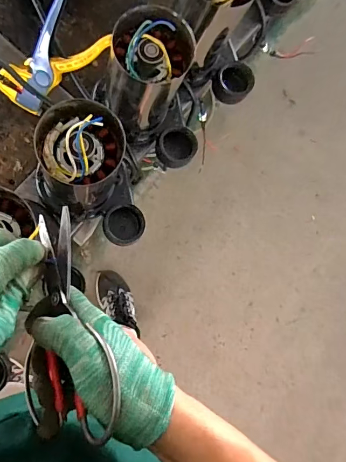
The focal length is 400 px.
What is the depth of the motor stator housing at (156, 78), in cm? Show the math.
Edges: (183, 19), (126, 132)
Real size ≈ 15.9 cm
Apparent size = √((183 - 126)² + (132 - 19)²) = 127 px
Depth = focal length · real size / apparent size = 400 · 15.9 / 127 = 50.1 cm
